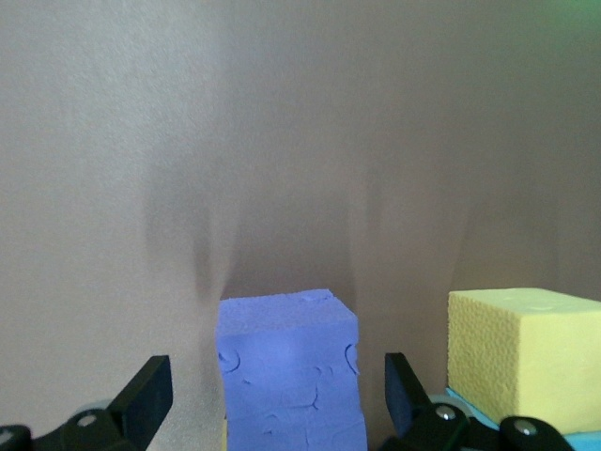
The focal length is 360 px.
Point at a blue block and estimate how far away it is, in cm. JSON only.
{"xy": [286, 351], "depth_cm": 13.7}
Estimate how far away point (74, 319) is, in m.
0.183
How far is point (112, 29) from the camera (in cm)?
18.5
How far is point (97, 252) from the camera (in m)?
0.187
